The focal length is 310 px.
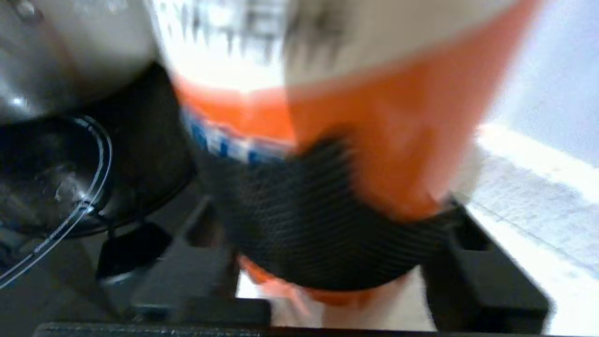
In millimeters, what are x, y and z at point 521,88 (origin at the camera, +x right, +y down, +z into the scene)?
(131, -50, 178)

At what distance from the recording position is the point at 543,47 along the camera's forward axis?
161 mm

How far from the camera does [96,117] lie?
0.253 meters

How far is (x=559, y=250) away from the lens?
15.6cm

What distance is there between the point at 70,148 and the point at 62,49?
0.240ft

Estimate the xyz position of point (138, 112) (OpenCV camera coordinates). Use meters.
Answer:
(-0.141, -0.053, 0.263)

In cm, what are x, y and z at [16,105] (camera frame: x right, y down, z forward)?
(-21.5, -5.1, 22.6)

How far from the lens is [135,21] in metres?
0.251

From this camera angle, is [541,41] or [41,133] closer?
[541,41]

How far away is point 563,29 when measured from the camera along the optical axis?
152mm

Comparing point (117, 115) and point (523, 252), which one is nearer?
point (523, 252)

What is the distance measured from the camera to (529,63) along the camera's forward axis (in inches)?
6.69

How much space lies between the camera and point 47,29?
0.206m

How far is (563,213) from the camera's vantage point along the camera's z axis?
0.165 m

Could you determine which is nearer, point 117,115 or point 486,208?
point 486,208

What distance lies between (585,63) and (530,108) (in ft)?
0.105

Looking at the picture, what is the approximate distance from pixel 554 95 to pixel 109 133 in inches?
12.04

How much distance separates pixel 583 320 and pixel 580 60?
0.126 metres

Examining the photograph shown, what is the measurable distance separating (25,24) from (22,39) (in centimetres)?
1.1

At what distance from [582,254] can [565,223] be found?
0.057 ft

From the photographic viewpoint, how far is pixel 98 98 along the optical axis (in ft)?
0.871
